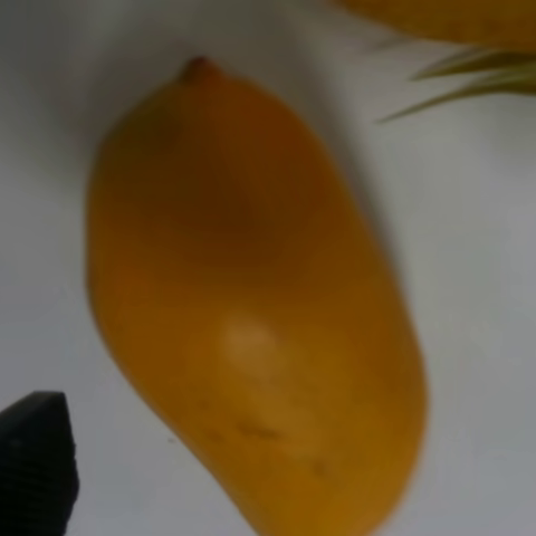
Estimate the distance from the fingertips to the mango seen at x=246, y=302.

3.3 centimeters, roughly.

